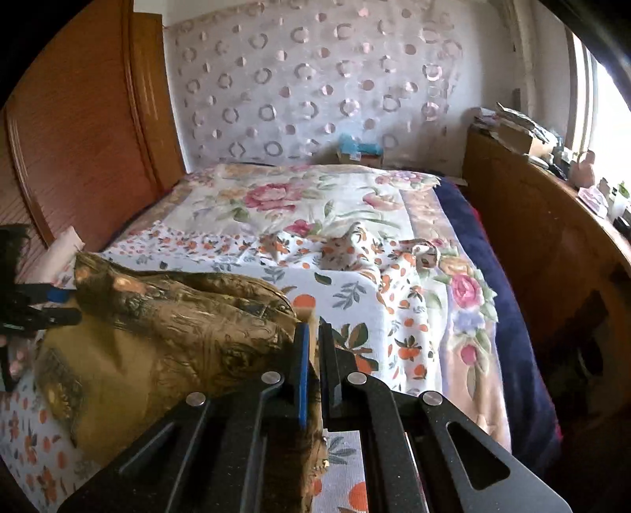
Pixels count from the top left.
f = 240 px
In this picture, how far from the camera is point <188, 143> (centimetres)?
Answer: about 177.3 cm
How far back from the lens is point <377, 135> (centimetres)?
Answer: about 162.7 cm
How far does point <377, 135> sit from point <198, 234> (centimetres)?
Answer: about 151.3 cm
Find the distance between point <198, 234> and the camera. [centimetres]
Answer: about 82.4 cm
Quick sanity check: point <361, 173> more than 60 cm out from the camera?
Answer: yes
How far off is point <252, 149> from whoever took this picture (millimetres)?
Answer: about 1809 mm
